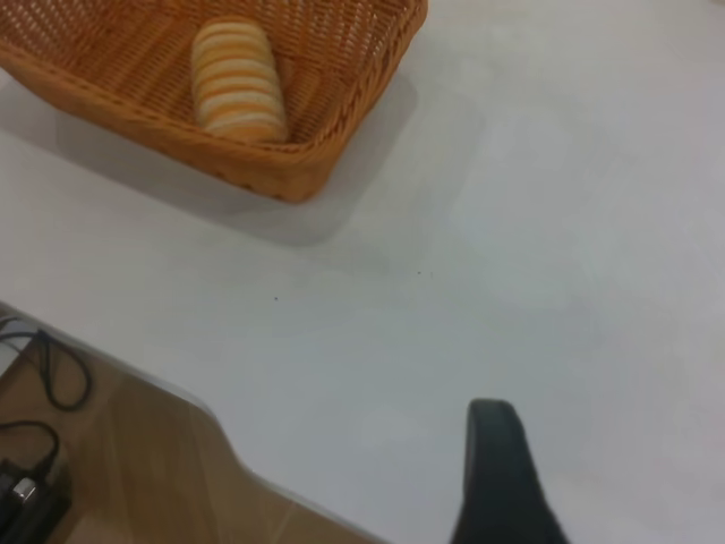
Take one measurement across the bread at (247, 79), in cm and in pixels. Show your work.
Physical size ≈ 6.4 cm
Endpoints: (192, 87), (278, 76)
Apparent size = √((278 - 192)² + (87 - 76)²) = 87 px
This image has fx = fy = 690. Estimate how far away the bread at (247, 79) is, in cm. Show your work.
Distance = focal length × physical size / apparent size = 690 × 6.4 / 87 = 50.8 cm
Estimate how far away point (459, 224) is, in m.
0.511
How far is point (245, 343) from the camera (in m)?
0.454
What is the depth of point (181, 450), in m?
1.238
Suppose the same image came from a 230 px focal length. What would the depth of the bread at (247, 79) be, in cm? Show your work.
Distance = focal length × physical size / apparent size = 230 × 6.4 / 87 = 16.9 cm
